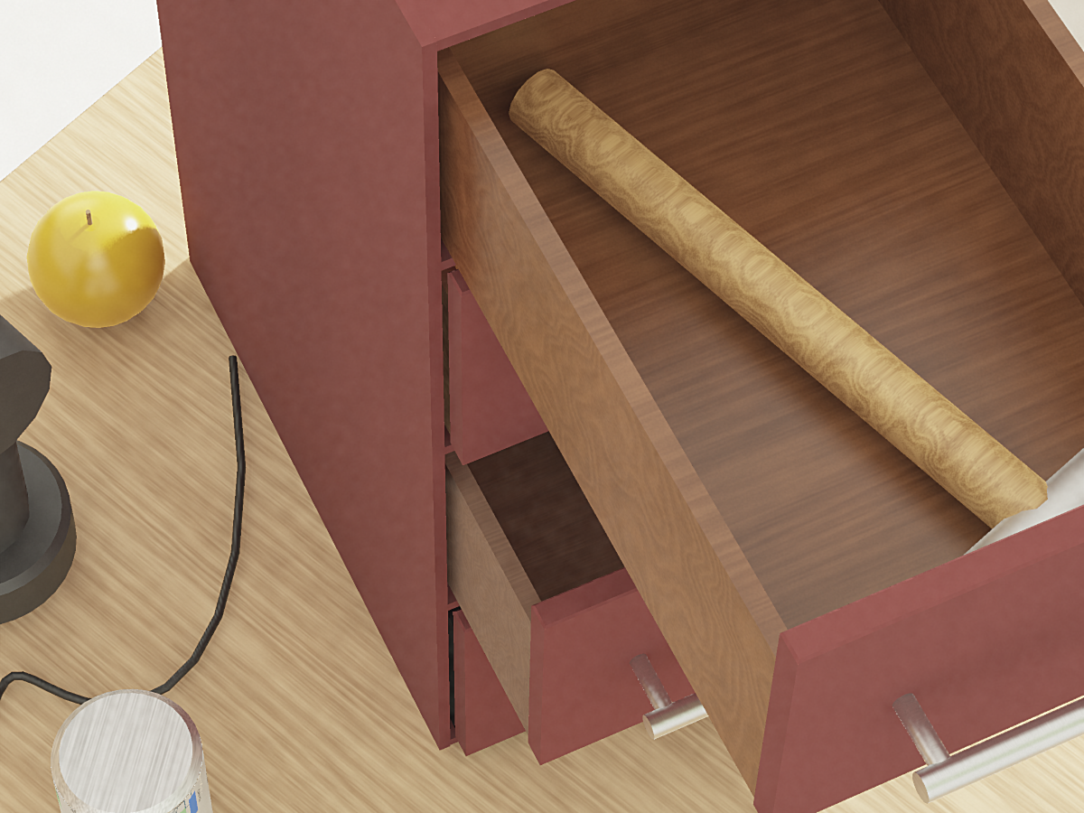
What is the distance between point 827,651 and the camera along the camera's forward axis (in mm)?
1054

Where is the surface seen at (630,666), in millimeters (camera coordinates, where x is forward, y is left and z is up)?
(1424, -37, -108)

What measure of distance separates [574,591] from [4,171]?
5.330 feet

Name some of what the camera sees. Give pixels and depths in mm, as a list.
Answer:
- hammer (794, 313): 1237 mm

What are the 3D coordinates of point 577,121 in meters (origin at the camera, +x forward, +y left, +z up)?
(1.280, -0.013, 0.107)

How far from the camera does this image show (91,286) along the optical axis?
5.577 ft

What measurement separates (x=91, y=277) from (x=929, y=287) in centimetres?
56.3

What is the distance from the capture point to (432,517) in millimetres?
1438

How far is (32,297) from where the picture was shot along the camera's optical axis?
1.756 metres

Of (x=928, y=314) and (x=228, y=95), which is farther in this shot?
(x=228, y=95)

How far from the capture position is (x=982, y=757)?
1097 millimetres

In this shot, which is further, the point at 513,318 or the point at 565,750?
the point at 565,750

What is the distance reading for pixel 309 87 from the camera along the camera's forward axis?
135.1 cm

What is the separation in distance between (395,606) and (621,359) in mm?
479

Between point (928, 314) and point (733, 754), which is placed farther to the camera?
point (928, 314)

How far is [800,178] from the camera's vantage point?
4.261 feet

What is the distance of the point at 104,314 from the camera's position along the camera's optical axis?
1713mm

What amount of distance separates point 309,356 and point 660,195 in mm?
338
